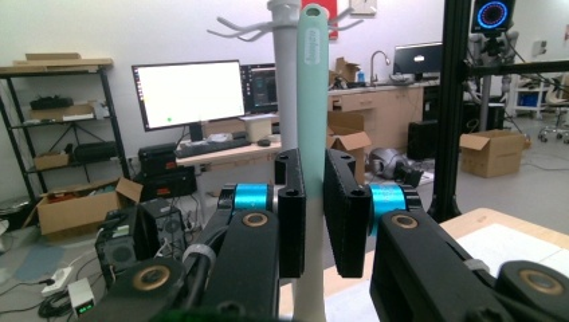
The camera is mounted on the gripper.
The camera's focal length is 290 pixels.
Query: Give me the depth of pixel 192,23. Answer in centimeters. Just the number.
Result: 279.9
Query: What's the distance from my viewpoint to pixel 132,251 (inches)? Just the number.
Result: 53.8
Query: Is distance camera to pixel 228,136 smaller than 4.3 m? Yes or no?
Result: yes
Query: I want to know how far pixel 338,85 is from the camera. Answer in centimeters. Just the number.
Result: 334.3
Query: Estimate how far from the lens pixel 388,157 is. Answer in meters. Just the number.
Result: 2.715
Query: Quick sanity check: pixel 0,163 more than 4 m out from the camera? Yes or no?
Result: no
